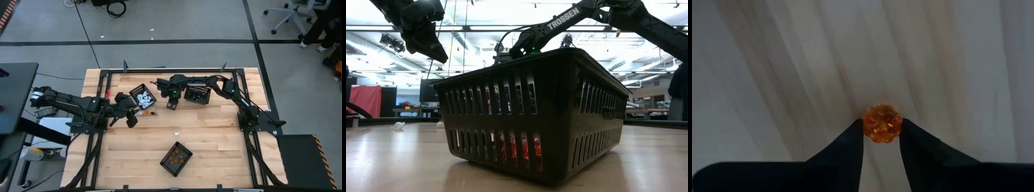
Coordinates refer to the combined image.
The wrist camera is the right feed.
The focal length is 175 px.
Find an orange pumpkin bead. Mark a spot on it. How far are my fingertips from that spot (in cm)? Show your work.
Where the fingertips would meet: pixel (881, 126), depth ≈ 10.9 cm
Orange pumpkin bead: pixel (882, 123), depth ≈ 9.6 cm
Forward = object depth − fingertip depth = 9.6 − 10.9 = -1.3 cm
Right of the fingertips ≈ 0.0 cm
Down from the fingertips ≈ -0.4 cm
Distance = √(forward² + right² + down²) = √((-1.3)² + 0.0² + (-0.4)²) = 1.4 cm
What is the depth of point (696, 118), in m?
0.103
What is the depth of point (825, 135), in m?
0.107
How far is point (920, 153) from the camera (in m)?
0.073
